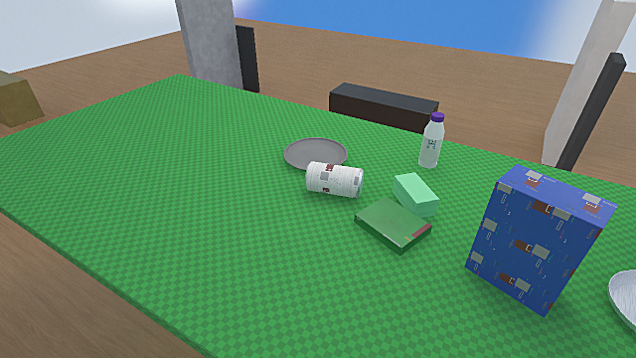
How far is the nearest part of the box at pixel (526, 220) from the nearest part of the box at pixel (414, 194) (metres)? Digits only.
0.111
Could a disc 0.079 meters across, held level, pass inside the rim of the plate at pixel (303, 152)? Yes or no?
Yes.
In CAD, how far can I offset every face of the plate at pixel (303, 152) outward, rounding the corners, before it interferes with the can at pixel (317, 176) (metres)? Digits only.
0.019
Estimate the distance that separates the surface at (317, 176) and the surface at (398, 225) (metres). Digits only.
0.199
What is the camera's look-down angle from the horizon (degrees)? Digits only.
36
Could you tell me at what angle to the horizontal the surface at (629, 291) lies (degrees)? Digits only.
0
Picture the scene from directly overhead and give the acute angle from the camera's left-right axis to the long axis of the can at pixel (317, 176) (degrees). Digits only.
15
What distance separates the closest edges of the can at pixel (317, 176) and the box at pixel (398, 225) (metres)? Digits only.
0.036
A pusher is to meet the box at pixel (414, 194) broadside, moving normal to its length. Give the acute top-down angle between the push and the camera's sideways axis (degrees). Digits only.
16
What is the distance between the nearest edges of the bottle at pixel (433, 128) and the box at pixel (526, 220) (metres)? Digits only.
0.269
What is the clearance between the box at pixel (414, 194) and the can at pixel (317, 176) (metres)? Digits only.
0.067
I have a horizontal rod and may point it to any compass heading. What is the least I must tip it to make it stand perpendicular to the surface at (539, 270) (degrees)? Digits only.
0
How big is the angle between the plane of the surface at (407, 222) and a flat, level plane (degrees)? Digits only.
0
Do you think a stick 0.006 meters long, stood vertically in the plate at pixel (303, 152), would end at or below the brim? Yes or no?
Yes.
